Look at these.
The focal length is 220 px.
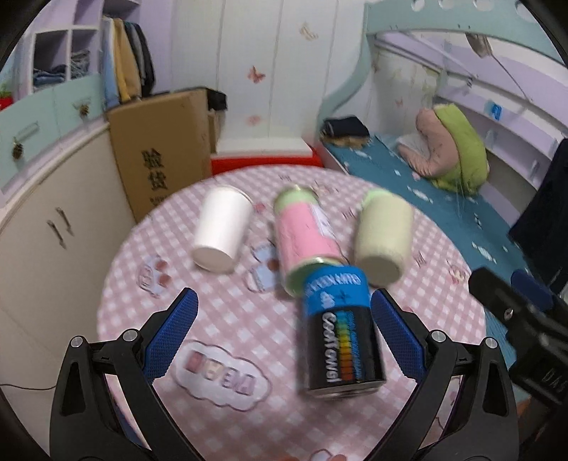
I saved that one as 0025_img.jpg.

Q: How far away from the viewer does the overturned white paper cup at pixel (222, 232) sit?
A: 23.5cm
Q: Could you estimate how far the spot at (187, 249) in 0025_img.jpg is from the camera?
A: 27.9cm
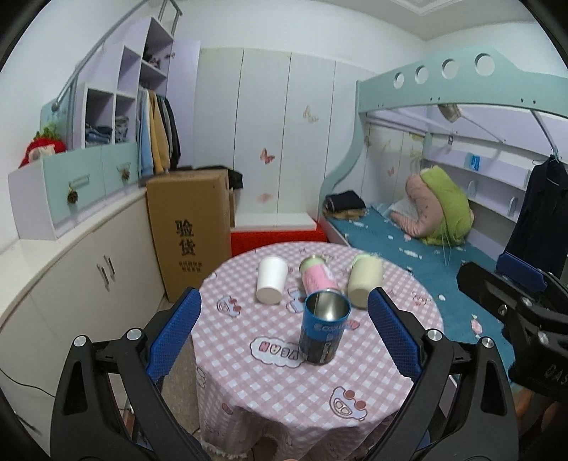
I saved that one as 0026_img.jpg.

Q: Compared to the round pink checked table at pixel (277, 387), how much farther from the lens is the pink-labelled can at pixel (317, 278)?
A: 16.9cm
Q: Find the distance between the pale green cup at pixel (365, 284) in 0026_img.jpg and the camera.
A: 40.9cm
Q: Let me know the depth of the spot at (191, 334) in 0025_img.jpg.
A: 19.1cm
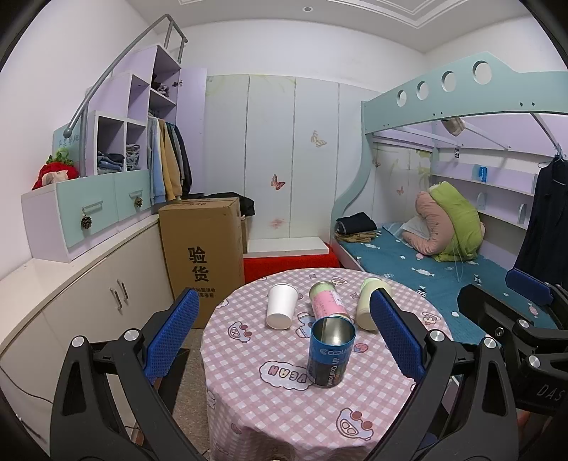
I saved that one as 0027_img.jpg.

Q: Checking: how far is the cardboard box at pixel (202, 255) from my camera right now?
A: 117.2cm
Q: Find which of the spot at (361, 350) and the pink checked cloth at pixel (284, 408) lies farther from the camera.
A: the spot at (361, 350)
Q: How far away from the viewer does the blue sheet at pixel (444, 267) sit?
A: 122.8cm
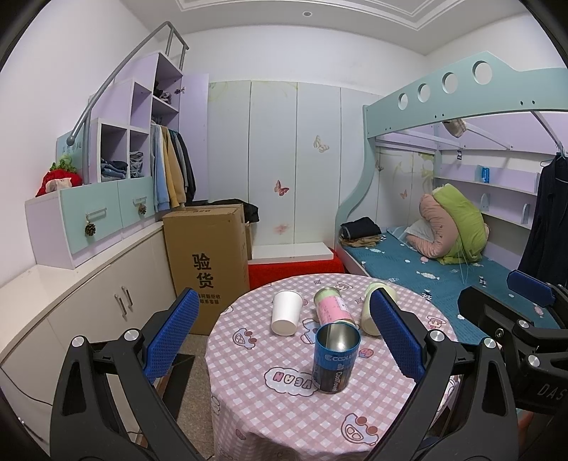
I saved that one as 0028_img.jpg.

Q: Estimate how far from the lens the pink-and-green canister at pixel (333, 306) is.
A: 42.6cm
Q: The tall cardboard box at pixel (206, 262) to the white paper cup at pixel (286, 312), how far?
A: 86.9cm
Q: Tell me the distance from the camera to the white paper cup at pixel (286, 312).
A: 43.3cm
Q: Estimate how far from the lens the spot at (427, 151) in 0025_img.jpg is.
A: 121.8cm
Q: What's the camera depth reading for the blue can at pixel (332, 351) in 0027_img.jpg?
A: 25.6cm
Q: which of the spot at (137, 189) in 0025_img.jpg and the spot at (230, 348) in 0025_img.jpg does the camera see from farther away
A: the spot at (137, 189) in 0025_img.jpg
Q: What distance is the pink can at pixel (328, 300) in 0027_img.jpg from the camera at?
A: 43.1cm
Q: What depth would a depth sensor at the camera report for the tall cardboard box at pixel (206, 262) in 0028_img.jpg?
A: 117.7cm
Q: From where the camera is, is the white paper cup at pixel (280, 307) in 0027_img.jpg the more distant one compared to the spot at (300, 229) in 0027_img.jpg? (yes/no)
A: no
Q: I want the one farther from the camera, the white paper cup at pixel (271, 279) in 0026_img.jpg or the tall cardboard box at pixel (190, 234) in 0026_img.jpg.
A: the tall cardboard box
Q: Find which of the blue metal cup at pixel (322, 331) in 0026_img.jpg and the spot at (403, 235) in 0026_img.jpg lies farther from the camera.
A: the spot at (403, 235) in 0026_img.jpg
